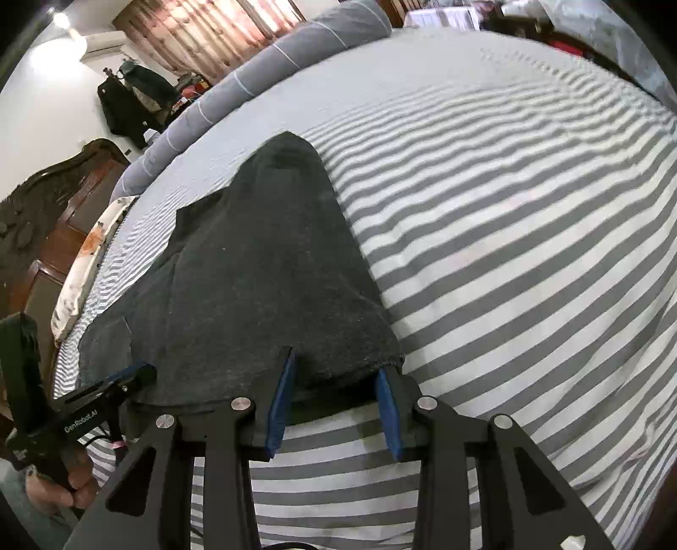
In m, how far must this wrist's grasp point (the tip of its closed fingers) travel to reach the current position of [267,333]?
0.041

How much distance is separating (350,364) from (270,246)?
0.297 feet

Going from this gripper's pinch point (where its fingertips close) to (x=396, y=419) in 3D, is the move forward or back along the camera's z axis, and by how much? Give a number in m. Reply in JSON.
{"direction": "back", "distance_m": 0.057}

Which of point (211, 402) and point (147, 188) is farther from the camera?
point (147, 188)

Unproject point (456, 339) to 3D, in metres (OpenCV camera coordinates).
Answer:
(0.055, 0.024, 0.109)

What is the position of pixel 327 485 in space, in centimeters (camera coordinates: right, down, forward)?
(-0.5, 10.0, 10.4)

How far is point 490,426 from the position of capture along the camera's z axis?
2.44 inches

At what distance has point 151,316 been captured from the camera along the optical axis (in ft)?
0.690

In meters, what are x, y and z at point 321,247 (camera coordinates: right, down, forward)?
(-0.008, -0.022, 0.144)

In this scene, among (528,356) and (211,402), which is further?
(211,402)

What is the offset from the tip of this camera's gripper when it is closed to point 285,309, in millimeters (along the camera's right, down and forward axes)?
(-28, -25, 7)

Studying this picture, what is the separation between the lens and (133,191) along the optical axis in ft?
2.930

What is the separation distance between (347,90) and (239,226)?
1.010 feet

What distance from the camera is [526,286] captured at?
0.099 m

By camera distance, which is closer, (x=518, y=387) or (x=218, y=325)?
(x=518, y=387)

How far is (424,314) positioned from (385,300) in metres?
0.022

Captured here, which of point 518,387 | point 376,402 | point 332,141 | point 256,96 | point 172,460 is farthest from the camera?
point 256,96

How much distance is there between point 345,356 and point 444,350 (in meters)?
0.046

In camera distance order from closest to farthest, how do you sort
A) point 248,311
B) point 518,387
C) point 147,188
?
point 518,387 → point 248,311 → point 147,188

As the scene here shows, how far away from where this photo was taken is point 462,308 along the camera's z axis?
4.35 inches

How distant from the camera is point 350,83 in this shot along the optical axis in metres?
0.342

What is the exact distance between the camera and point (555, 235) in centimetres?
9.9

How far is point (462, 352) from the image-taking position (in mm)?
108

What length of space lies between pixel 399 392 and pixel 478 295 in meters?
0.060

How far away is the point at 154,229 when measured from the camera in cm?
39.2

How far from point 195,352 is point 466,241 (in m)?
0.182

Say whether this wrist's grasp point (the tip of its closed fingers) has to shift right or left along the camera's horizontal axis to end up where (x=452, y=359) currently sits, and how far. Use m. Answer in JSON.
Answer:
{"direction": "right", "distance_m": 0.052}
